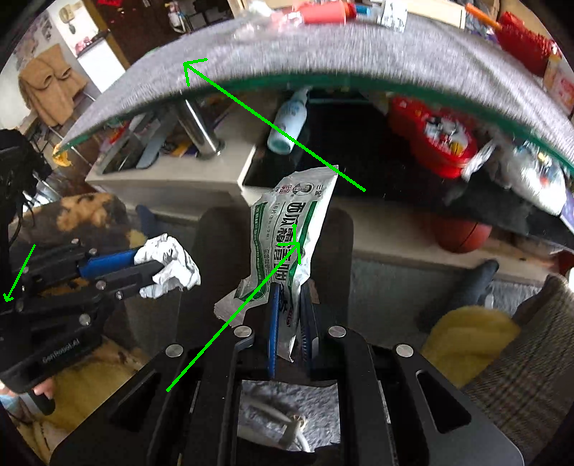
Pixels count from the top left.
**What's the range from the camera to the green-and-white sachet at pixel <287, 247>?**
Measured from the camera, the green-and-white sachet at pixel <287, 247> is 5.1in away.

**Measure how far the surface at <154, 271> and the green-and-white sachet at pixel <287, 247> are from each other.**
Straight-line distance, the surface at <154, 271> to the green-and-white sachet at pixel <287, 247>: 3.5in.

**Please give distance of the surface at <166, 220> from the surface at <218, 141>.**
The vector from the surface at <166, 220> to the surface at <218, 141> has a length of 13.7in.

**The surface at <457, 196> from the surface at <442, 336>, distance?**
Measured point to point, the surface at <457, 196> and the surface at <442, 336> are 8.3in apart.

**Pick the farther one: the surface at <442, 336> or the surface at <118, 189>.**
When the surface at <442, 336> and the surface at <118, 189> are compared by camera distance, the farther is the surface at <118, 189>.

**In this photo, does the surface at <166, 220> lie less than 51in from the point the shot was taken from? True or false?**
True.

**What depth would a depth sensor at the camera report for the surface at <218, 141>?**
Relative to the camera, the surface at <218, 141> sits at a depth of 12.9in.

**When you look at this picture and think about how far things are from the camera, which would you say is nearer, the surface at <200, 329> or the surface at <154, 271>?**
Out of the surface at <200, 329> and the surface at <154, 271>, closest to the camera is the surface at <154, 271>.

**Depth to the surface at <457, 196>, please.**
The range from the camera to the surface at <457, 196> is 9.4in.

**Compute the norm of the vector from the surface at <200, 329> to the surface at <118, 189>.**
The surface at <200, 329> and the surface at <118, 189> sit about 19.0in from each other.

